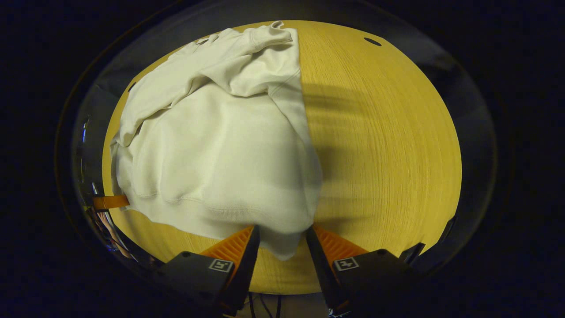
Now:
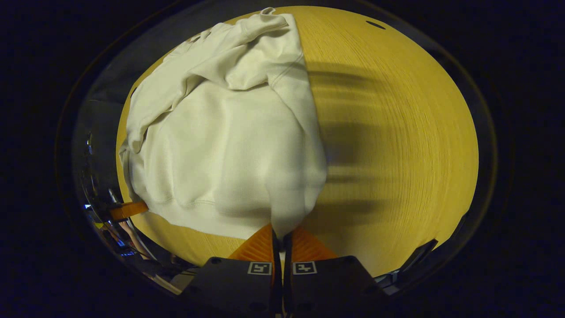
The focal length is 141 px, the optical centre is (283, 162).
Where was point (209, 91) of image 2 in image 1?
[212, 93]
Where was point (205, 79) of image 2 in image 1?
[210, 82]
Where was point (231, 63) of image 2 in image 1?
[236, 70]
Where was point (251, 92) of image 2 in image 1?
[250, 100]
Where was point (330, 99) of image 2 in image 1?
[319, 111]
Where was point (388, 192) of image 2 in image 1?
[369, 196]
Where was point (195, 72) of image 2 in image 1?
[204, 73]
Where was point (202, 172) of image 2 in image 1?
[193, 169]
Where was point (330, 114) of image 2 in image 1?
[318, 125]
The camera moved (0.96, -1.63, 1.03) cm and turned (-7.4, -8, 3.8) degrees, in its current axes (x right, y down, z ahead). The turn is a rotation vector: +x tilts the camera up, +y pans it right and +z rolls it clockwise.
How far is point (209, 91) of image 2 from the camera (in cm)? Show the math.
Match in image 1: (212, 93)
Lens distortion: too large to triangulate
Depth ≈ 13.0 cm
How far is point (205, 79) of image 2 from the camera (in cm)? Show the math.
Match in image 1: (210, 82)
Lens distortion: too large to triangulate
Depth ≈ 12.6 cm
